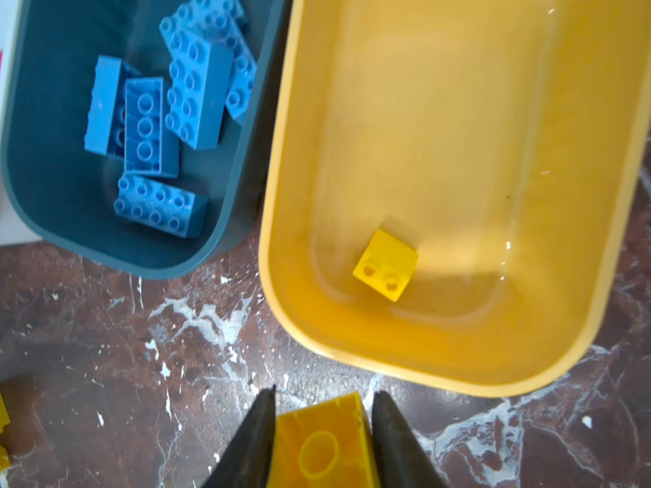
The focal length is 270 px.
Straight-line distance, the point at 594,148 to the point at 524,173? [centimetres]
About 4.4 centimetres apart.

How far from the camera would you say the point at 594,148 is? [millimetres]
Its depth is about 137 millimetres.

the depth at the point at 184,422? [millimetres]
Its depth is about 233 millimetres.

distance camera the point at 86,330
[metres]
Close to 0.245 metres.

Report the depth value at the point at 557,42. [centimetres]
About 17.2 centimetres from the camera.

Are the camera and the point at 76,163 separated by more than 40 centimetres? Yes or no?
No

